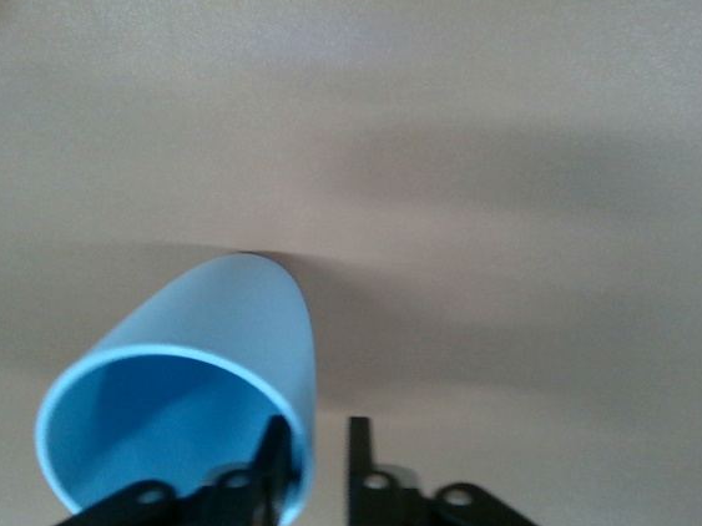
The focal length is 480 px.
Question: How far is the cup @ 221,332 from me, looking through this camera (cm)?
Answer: It's about 13 cm away.

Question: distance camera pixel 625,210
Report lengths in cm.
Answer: Maybe 21 cm.

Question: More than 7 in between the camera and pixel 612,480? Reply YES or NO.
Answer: YES

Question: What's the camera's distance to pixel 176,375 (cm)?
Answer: 20 cm, roughly.

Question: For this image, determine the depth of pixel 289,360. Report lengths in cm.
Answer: 15 cm or so.

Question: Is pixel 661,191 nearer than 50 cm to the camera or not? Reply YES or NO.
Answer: YES

